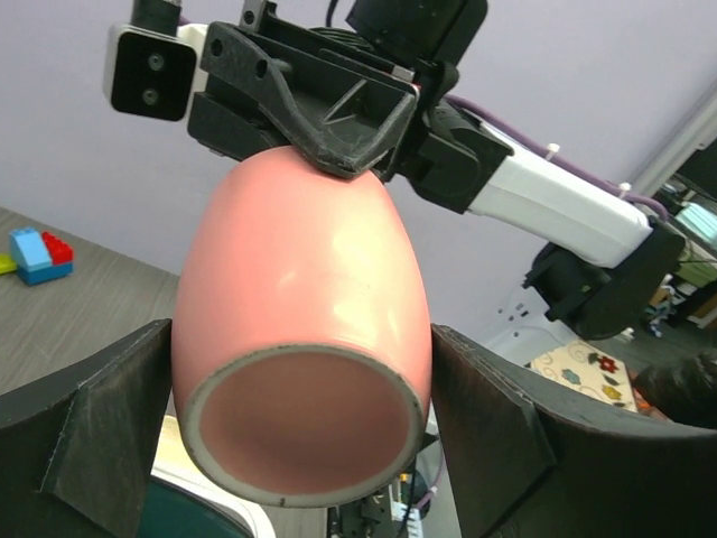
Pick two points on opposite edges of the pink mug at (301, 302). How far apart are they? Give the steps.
Actual size ~ 10.6 cm
Opposite edges: (301, 157), (301, 507)
Apparent size = 507 - 157 = 350 px
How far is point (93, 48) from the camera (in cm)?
66.2
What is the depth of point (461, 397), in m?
0.114
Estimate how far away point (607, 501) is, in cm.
6.0
